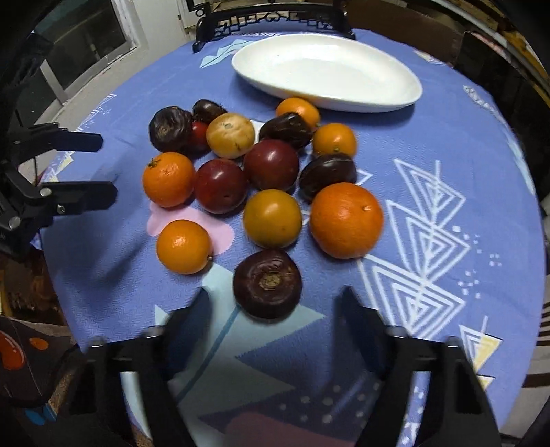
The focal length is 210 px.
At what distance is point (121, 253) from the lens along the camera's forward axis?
5.72 inches

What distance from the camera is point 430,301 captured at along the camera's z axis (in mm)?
116

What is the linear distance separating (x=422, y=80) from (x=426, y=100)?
91 millimetres

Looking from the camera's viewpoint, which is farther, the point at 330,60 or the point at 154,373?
the point at 330,60

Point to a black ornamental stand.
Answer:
[271,17]

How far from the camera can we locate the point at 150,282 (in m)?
0.14

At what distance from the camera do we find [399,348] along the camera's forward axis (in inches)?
2.48

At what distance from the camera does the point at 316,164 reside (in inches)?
4.84

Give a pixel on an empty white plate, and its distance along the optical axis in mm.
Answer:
(327, 70), 227 mm

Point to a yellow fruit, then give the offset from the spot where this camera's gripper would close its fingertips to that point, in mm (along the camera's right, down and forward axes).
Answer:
[231,135], offset (-37, -114, 22)

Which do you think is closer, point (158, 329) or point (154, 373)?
point (154, 373)

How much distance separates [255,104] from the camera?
0.680 feet

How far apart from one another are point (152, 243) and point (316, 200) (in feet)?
0.42

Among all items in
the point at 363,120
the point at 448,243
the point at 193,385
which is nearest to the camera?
the point at 193,385

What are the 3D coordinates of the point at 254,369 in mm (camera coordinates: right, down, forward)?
(-13, 81, 109)

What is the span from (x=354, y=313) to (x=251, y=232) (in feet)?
0.24

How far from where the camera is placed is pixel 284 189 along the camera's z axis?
0.466 ft

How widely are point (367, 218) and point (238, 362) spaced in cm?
11.3

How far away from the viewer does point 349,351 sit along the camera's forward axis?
0.362 ft

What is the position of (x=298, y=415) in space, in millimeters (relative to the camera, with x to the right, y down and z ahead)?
(13, 110, 93)
